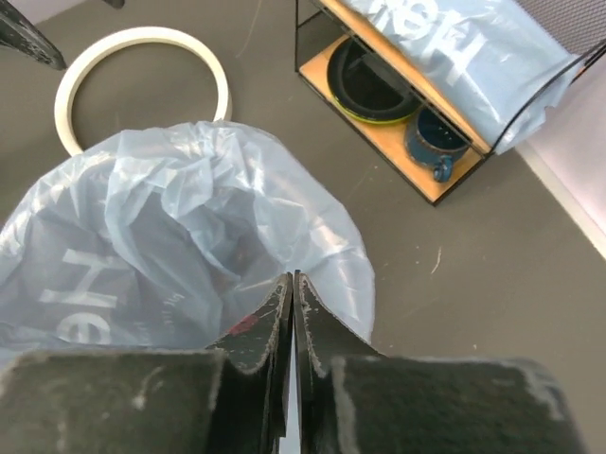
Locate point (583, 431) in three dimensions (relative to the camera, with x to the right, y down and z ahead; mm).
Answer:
(350, 252, 459)

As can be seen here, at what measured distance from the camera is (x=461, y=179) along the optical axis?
1.594ft

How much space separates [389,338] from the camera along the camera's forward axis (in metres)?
0.485

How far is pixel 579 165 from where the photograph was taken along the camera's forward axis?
50.9 centimetres

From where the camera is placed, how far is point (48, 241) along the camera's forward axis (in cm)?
24.9

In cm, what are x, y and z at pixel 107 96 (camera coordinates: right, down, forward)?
(-30.1, -20.6, 56.6)

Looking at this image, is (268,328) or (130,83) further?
(130,83)

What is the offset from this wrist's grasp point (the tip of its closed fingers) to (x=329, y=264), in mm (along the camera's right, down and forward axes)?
(20, 1, 78)

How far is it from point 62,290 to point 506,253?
519 mm

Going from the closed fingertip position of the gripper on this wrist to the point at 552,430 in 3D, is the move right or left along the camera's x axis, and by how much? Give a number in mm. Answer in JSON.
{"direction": "right", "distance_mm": 24}

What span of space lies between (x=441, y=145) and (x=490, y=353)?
10.99 inches

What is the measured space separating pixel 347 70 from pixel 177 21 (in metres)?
0.296

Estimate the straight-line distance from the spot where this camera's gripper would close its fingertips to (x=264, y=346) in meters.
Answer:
0.071

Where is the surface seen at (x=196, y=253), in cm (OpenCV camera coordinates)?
(-9.3, 2.1, 32.4)

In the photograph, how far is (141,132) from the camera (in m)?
0.244

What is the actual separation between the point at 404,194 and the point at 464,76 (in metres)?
0.212

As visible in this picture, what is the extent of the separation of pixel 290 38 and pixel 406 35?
0.293 metres

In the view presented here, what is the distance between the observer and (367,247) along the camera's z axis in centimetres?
51.4

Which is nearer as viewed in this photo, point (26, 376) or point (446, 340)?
point (26, 376)

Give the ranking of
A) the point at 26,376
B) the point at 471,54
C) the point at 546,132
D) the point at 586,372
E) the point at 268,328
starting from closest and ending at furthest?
the point at 26,376, the point at 268,328, the point at 471,54, the point at 586,372, the point at 546,132

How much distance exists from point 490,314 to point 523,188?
192 millimetres

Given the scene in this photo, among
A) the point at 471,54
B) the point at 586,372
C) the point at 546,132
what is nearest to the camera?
the point at 471,54

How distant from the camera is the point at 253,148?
245 millimetres

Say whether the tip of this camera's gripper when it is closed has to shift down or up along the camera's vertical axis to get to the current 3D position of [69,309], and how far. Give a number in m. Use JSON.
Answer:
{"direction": "down", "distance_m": 0.039}

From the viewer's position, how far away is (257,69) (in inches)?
22.85

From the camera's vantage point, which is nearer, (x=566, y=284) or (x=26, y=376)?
(x=26, y=376)

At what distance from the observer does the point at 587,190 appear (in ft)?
1.696
